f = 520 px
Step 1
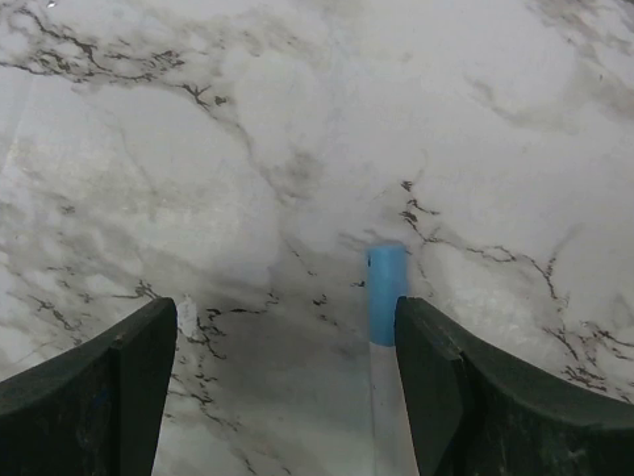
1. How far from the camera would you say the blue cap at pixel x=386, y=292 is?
Roughly 163 mm.
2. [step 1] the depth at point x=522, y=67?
Roughly 165 mm.
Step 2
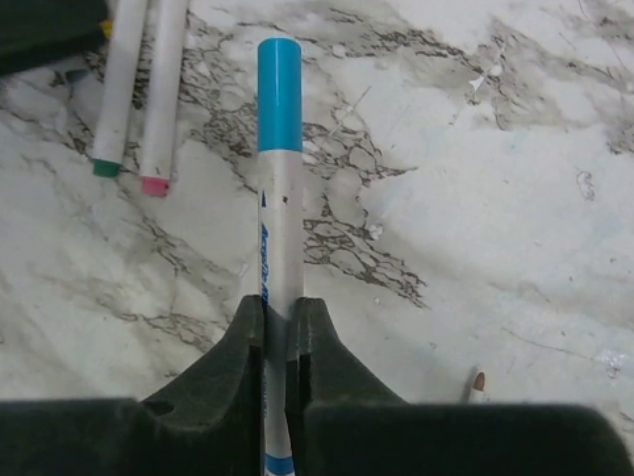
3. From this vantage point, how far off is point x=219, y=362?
Roughly 95 mm.
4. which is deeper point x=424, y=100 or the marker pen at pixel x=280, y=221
Point x=424, y=100.
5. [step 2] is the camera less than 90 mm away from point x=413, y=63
No.
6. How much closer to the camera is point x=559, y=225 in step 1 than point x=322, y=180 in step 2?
57 mm.
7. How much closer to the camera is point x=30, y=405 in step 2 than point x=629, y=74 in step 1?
131 mm.
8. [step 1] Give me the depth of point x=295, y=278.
Roughly 168 mm.
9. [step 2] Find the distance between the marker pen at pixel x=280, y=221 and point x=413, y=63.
Roughly 119 mm.
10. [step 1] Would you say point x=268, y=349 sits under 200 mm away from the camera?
Yes.
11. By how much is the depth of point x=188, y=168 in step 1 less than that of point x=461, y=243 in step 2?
50 mm.
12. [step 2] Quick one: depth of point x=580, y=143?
Roughly 213 mm.
